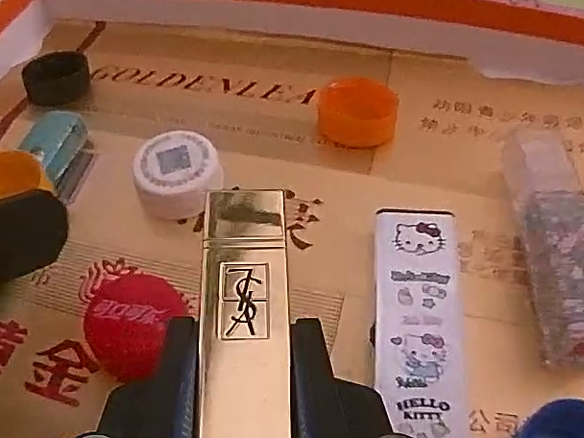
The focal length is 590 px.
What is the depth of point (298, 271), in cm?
17.9
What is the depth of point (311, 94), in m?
0.241
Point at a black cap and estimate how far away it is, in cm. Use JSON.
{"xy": [57, 79], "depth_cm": 25.1}
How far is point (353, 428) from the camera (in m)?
0.084
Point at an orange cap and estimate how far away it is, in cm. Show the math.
Pixel: (359, 112)
Opposite edges: (316, 113), (398, 113)
Size in the image = 398 - 316 = 82 px
Real size ~ 3.0 cm
Depth = focal length * real size / size in the image = 590 * 3.0 / 82 = 21.6 cm
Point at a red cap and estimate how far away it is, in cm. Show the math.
Pixel: (129, 314)
Opposite edges: (101, 368), (157, 277)
Size in the image = sqrt((157 - 101)**2 + (368 - 277)**2) = 107 px
Real size ~ 3.0 cm
Depth = focal length * real size / size in the image = 590 * 3.0 / 107 = 16.5 cm
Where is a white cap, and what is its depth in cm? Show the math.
Pixel: (177, 175)
Opposite edges: (136, 187), (220, 163)
Size in the image = sqrt((220 - 136)**2 + (187 - 163)**2) = 87 px
Real size ~ 2.8 cm
Depth = focal length * real size / size in the image = 590 * 2.8 / 87 = 19.0 cm
